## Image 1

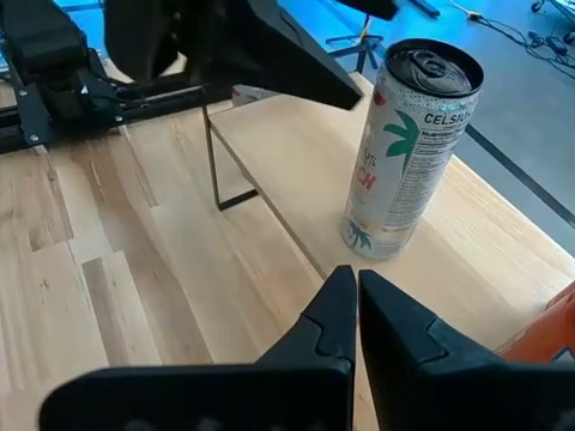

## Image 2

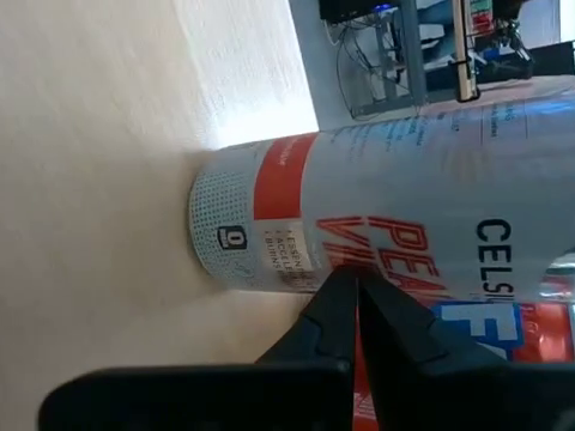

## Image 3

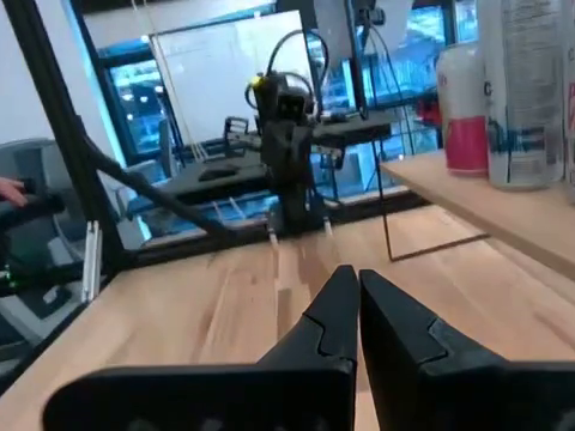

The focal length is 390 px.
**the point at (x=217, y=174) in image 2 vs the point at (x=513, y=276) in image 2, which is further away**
The point at (x=217, y=174) in image 2

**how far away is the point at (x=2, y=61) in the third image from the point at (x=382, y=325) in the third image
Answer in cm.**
360.0 cm

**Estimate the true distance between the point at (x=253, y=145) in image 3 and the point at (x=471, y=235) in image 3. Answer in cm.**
36.3 cm

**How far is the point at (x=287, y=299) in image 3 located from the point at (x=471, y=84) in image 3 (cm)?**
34.9 cm

